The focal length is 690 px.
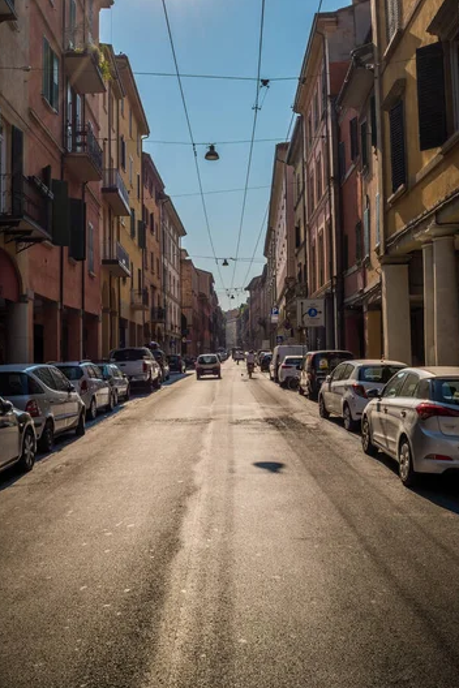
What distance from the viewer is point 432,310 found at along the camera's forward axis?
48.8ft

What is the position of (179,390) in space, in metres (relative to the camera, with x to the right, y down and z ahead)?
(-2.22, 2.04, 30.32)

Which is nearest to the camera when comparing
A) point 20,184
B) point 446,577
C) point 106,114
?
point 446,577

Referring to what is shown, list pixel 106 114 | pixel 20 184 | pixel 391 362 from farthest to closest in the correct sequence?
pixel 106 114
pixel 20 184
pixel 391 362

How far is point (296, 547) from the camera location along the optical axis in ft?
18.5

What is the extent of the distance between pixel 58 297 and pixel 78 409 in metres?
10.5

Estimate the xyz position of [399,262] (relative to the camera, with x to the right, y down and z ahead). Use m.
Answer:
(4.60, -2.21, 18.60)

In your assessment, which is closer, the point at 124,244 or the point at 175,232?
the point at 124,244

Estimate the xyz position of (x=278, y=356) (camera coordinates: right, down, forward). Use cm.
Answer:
(249, 63, 3504)

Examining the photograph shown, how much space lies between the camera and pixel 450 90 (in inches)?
548

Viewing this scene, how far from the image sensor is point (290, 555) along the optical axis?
17.8 feet

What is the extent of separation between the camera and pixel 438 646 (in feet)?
12.3

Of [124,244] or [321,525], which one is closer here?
[321,525]

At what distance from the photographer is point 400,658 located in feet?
11.8

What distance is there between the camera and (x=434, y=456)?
306 inches

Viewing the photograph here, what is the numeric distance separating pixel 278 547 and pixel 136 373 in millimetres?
23778

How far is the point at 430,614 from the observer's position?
4.22 metres

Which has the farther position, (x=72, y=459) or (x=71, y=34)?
(x=71, y=34)

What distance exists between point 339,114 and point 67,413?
21.6 metres

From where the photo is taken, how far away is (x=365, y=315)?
24.0m

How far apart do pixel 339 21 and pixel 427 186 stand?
19.6 metres

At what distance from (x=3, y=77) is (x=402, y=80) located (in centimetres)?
1011

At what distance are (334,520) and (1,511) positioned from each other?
3.44 meters
